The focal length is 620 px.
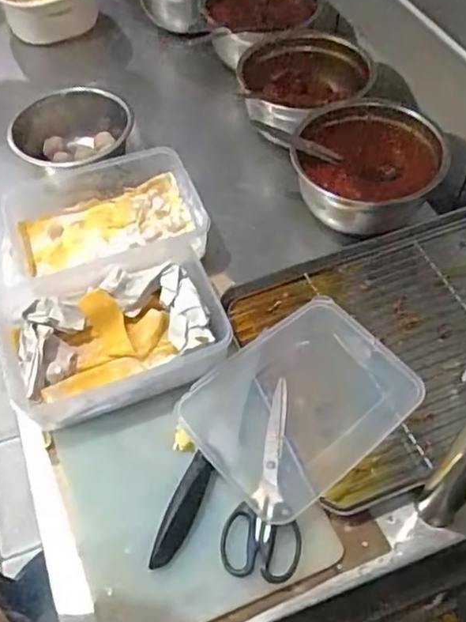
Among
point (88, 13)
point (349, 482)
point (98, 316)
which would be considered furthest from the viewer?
point (88, 13)

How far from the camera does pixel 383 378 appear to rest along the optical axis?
0.681 metres

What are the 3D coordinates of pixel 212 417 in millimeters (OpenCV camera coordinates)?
(-23, 114, 656)

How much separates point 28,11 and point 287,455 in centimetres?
94.8

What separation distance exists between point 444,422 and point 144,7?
2.938ft

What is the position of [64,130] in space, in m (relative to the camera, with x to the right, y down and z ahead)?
(-0.259, -0.276, 0.941)

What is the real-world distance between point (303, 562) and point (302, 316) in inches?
10.51

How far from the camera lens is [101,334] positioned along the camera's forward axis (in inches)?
28.07

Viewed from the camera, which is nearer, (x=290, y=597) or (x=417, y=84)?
(x=290, y=597)

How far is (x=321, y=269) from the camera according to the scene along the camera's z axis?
794mm

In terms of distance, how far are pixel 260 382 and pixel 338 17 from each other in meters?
0.595

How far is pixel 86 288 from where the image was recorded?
0.717 m

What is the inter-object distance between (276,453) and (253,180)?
0.464m

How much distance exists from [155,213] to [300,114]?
24.4cm

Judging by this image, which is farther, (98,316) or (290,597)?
(98,316)

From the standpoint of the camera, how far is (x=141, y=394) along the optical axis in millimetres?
667

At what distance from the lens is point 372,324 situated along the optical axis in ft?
2.476

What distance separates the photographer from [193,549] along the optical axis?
57.8 cm

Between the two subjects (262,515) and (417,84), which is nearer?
(262,515)

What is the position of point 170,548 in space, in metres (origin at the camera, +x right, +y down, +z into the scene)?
(-0.059, 0.226, 0.582)

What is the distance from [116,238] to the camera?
0.796 metres

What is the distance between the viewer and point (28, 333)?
69.0 centimetres

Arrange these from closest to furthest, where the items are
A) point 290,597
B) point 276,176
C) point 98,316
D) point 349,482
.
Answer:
point 290,597 < point 349,482 < point 98,316 < point 276,176
